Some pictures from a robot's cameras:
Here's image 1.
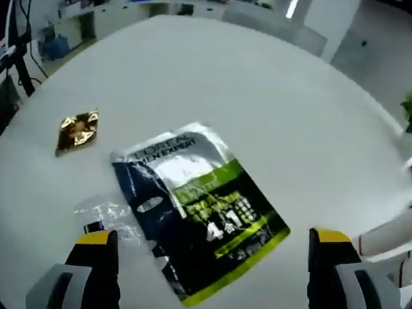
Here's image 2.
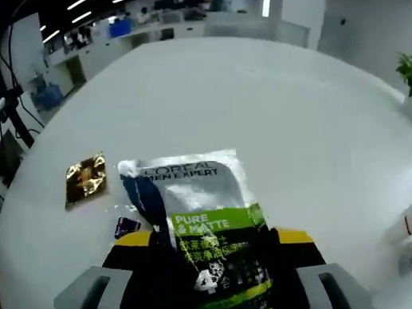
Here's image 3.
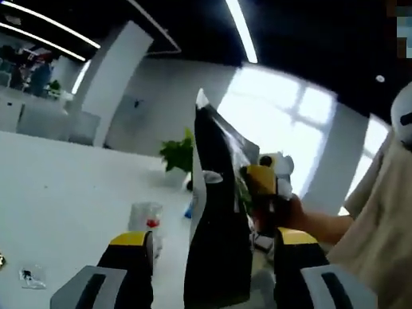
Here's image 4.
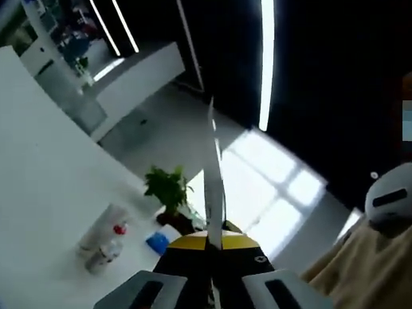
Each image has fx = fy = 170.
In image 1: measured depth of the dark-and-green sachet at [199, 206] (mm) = 142
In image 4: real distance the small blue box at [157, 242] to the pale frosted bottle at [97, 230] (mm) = 449
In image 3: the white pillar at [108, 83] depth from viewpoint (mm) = 2197
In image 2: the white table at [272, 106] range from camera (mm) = 237
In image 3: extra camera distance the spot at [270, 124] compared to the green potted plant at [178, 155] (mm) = 1189
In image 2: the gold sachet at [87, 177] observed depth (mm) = 159
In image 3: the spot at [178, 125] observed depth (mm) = 2709
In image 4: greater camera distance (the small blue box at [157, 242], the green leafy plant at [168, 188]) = green leafy plant
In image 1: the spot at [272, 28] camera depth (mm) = 1081
